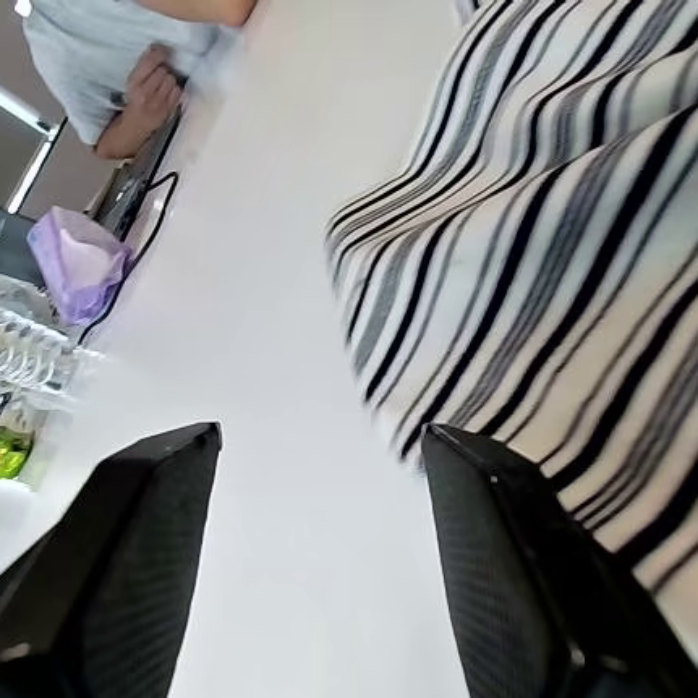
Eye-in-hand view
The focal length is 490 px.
**Is the purple pouch's pixel x-coordinate greater than half the image width?**
no

**To put the striped cloth at pixel 596,276 at the image centre by turning the camera, should the camera turn left or right?**
right

**For the shortest reach from an image edge to the purple pouch, should the arm enter from the right or left edge?**
left

